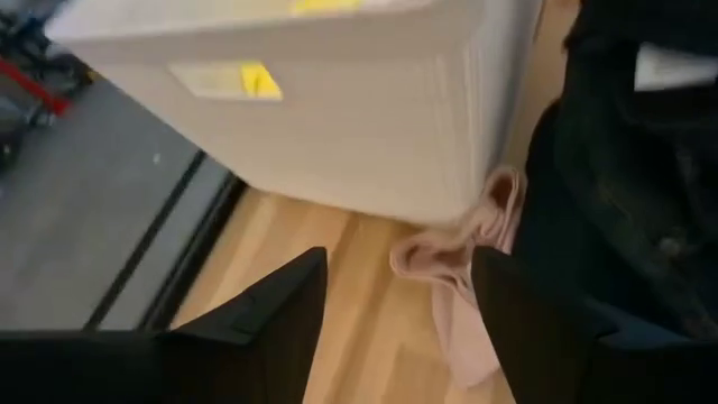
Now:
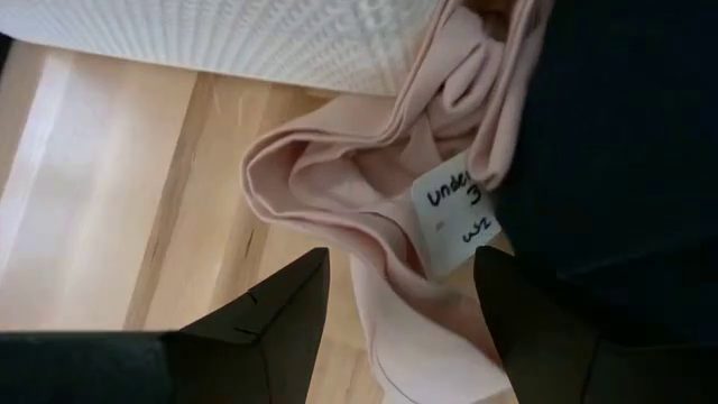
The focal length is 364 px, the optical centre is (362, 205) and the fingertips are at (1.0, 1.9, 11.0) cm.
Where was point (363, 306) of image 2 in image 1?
[443, 324]
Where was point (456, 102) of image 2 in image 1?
[486, 233]
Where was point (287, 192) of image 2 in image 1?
[408, 267]
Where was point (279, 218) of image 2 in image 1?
[406, 276]
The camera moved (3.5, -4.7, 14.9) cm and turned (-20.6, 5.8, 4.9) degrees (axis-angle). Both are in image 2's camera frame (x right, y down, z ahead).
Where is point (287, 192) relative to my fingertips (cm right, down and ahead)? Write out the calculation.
Same point in image 1: (408, 267)
Lens distortion: small
Without the rotation = (408, 267) rotated by (20.6, -5.8, -4.9) degrees = (370, 132)
Shift in x = 370 − 287 = 83 px
Pixels from centre = 370 − 362 = 8 px
Depth = (focal length × move right − pixels from centre × move ahead) / shift = (364 × 3.5 − 8 × 14.9) / 83 = (1274 − 119.2) / 83 = 1154.8 / 83 = 13.9 cm
Right of the camera = (x − centre x) × depth / focal length = (287 − 362) × 13.9 / 364 = -2.9 cm
Down from the camera = (y − centre y) × depth / focal length = (192 − 205) × 13.9 / 364 = -0.5 cm
From the fingertips = (right, down, depth) − fingertips = (-2.9, -0.5, 13.9) − (1.0, 1.9, 11.0) = (-3.9, -2.4, 2.9) cm
Between the fingers? no
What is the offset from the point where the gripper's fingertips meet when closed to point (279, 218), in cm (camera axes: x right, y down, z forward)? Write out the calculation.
Same point in image 1: (406, 276)
Lens distortion: small
Without the rotation = (406, 276) rotated by (20.6, -5.8, -4.9) degrees = (369, 141)
Shift in x = 369 − 279 = 90 px
Pixels from centre = 369 − 362 = 7 px
Depth = (focal length × move right − pixels from centre × move ahead) / shift = (364 × 3.5 − 7 × 14.9) / 90 = (1274 − 104.3) / 90 = 1169.7 / 90 = 13.0 cm
Right of the camera = (x − centre x) × depth / focal length = (279 − 362) × 13.0 / 364 = -3.0 cm
Down from the camera = (y − centre y) × depth / focal length = (218 − 205) × 13.0 / 364 = 0.5 cm
From the fingertips = (right, down, depth) − fingertips = (-3.0, 0.5, 13.0) − (1.0, 1.9, 11.0) = (-4.0, -1.4, 2.0) cm
Between the fingers? no
